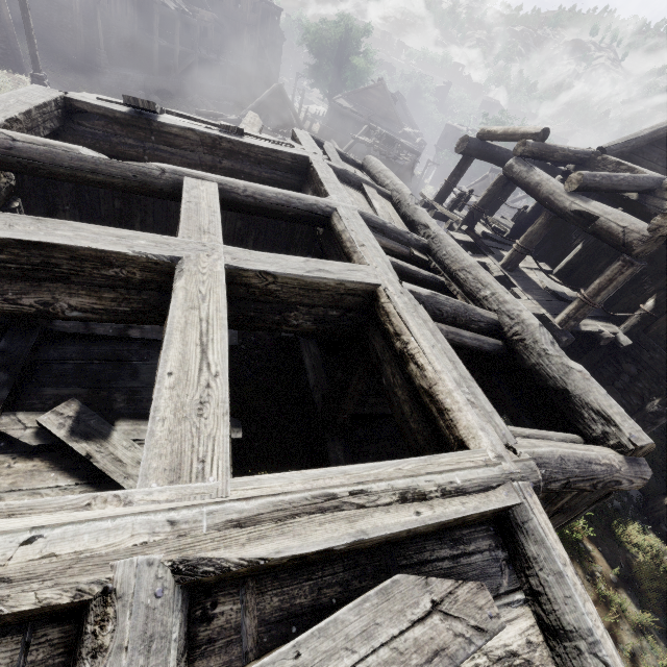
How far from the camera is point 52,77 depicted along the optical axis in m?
23.4

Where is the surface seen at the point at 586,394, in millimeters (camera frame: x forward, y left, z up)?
(3766, -2854, -688)

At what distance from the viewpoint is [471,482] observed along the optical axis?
211 centimetres

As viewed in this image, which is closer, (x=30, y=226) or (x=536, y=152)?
(x=30, y=226)

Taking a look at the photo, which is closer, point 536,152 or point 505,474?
point 505,474

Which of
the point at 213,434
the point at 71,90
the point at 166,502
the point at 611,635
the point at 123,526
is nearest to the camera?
the point at 123,526

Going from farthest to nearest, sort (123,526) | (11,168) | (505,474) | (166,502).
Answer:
(11,168)
(505,474)
(166,502)
(123,526)

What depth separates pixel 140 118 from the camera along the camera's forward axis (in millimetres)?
5820

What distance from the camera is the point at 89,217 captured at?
22.2 ft

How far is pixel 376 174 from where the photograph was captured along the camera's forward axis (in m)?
8.56

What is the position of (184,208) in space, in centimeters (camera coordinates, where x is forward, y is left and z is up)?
(374, 167, 140)

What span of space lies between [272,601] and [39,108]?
676 cm

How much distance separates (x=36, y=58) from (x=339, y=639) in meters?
24.2

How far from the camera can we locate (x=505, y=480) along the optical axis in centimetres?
223

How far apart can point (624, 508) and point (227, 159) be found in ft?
36.7

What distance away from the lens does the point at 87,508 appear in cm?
143

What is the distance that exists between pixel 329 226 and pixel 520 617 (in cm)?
490

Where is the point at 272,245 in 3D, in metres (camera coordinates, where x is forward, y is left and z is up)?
(8.19, 1.50, 2.16)

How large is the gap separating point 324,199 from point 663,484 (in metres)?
10.7

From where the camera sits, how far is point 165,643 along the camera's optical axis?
126 centimetres

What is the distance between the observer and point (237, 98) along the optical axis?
39.9 metres

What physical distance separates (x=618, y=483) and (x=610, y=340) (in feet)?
20.0

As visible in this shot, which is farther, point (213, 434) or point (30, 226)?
point (30, 226)
